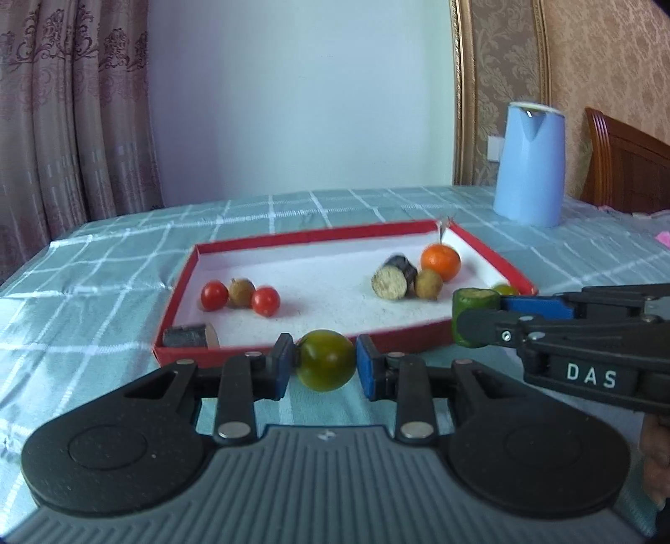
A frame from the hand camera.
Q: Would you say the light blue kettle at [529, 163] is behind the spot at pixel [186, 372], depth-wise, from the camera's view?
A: Yep
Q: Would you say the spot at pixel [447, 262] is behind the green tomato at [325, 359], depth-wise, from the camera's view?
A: Yep
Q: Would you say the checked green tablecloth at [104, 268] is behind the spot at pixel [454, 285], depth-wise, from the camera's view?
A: Yep
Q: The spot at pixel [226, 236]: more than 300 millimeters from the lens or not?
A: Yep
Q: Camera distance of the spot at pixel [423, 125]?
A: 1066 millimeters
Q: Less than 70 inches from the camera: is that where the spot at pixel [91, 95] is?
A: Yep
